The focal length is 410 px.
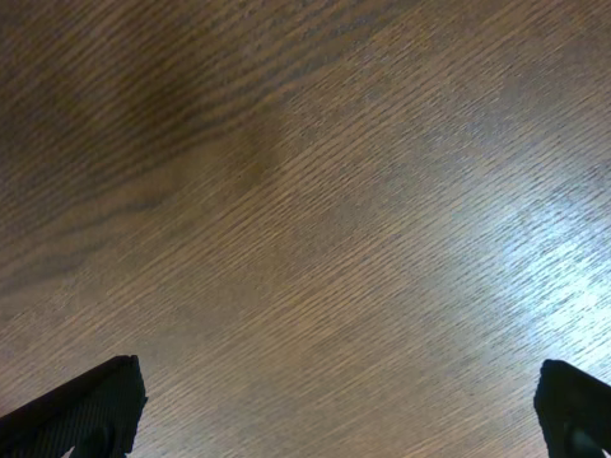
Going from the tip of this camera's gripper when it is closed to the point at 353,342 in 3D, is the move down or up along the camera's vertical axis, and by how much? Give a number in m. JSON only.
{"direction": "down", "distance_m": 0.022}

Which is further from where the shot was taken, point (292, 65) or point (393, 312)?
point (393, 312)

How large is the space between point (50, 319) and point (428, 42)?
21.3 centimetres

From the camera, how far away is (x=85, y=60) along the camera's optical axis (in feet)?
0.567

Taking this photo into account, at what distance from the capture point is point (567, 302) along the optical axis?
0.191 m

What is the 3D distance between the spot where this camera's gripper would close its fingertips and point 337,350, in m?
0.113

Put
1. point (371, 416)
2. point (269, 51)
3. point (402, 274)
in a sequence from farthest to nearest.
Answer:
1. point (371, 416)
2. point (402, 274)
3. point (269, 51)

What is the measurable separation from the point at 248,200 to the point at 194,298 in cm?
5.5

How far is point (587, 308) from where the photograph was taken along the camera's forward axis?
7.56 inches

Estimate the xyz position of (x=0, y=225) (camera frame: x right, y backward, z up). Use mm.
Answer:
(-136, -194, 1)

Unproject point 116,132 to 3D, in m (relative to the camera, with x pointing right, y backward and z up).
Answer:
(-0.079, -0.180, 0.041)

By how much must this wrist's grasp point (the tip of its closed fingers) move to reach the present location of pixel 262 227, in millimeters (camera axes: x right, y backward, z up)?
(-26, -94, 35)

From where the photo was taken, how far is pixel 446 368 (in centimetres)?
20.4

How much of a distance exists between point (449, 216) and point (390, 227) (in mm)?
28

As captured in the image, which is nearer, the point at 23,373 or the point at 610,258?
the point at 610,258

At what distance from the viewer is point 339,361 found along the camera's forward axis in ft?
0.674

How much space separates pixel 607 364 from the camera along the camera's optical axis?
0.655ft

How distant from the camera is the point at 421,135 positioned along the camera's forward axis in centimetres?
17.4

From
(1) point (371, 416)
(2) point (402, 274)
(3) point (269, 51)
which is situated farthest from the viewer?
(1) point (371, 416)

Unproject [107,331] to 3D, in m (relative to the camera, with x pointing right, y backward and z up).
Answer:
(-0.095, -0.206, -0.049)

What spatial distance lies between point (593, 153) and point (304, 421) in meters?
0.190

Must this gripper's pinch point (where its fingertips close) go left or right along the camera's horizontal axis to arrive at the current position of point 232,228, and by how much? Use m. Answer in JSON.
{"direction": "left", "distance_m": 0.039}

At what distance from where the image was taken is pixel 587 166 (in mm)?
174

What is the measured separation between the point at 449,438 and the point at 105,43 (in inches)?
9.79

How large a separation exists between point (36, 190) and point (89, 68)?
5.9 cm

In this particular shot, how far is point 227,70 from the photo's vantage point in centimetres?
17.1
